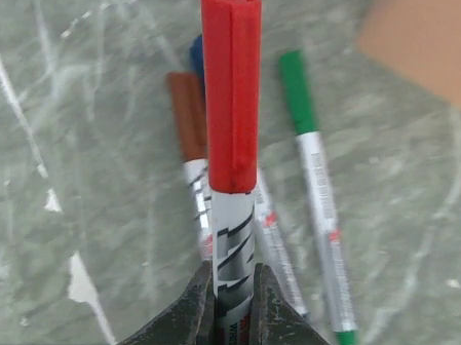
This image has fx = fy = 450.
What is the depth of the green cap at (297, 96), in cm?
21.1
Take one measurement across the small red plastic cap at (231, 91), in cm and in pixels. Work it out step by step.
True span ≈ 1.1 cm
Edges: (205, 91), (258, 91)
Span in pixels = 258 − 205 = 53 px
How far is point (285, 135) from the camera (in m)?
0.214
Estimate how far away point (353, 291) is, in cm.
21.4
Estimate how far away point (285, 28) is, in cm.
22.0
